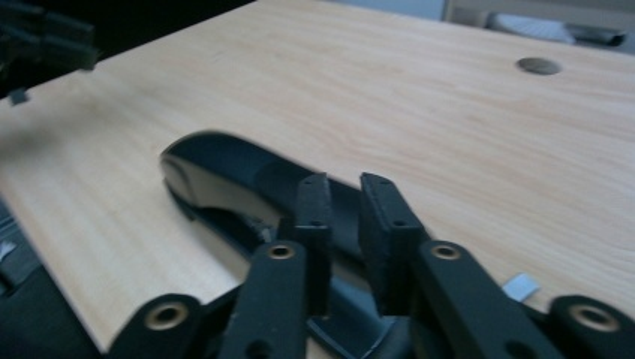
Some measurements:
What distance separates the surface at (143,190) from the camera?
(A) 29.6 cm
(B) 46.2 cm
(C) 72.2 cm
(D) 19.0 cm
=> (A) 29.6 cm
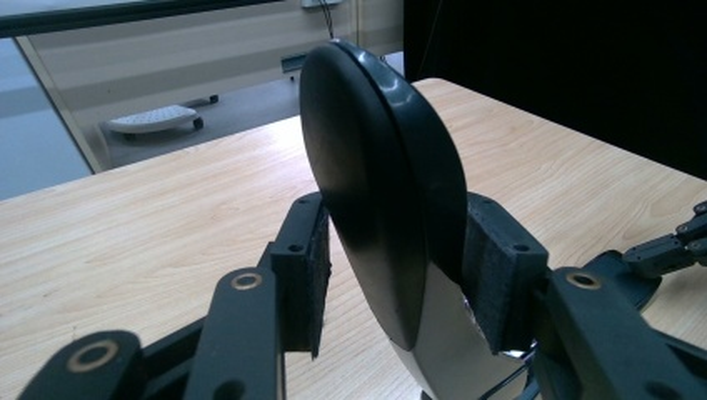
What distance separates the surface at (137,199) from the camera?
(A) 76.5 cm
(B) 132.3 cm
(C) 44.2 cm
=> (C) 44.2 cm
